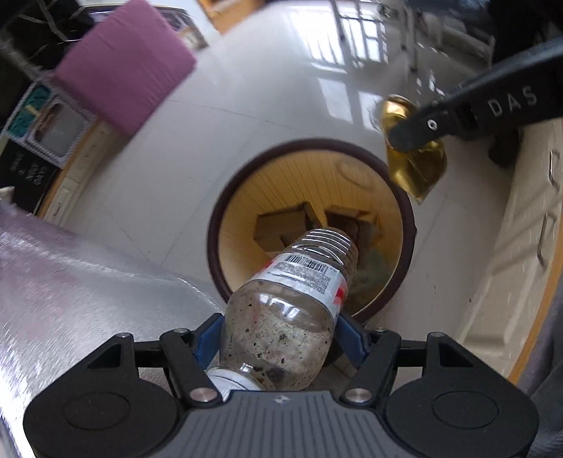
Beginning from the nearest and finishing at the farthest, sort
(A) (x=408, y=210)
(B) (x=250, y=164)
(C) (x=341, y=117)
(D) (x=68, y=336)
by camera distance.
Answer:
(D) (x=68, y=336), (A) (x=408, y=210), (B) (x=250, y=164), (C) (x=341, y=117)

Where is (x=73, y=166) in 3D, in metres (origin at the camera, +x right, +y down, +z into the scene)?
(-1.415, -0.619, 1.310)

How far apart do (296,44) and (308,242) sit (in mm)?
1632

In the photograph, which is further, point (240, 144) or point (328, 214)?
point (240, 144)

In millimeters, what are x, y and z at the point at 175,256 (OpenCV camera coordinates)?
(-414, -2, 979)

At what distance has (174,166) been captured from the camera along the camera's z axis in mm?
1144

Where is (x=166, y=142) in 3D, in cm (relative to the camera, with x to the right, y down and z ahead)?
(-61.2, -61.6, 123.3)

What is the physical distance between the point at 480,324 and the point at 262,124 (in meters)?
1.072

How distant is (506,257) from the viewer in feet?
1.465

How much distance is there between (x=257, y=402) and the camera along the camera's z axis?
58 mm

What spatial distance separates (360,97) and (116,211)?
1332mm

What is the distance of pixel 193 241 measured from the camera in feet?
3.177

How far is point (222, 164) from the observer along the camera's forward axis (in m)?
1.041

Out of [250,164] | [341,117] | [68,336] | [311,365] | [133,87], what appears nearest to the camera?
[311,365]

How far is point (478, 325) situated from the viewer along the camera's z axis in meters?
0.446

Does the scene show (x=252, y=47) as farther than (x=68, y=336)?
Yes

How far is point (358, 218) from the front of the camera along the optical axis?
377 mm

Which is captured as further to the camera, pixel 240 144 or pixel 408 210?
pixel 240 144

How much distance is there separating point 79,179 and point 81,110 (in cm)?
50.1

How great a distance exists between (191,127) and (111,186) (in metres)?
0.616

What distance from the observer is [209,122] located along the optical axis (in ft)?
3.819

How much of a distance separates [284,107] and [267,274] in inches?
44.46

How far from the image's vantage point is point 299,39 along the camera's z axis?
1206 mm
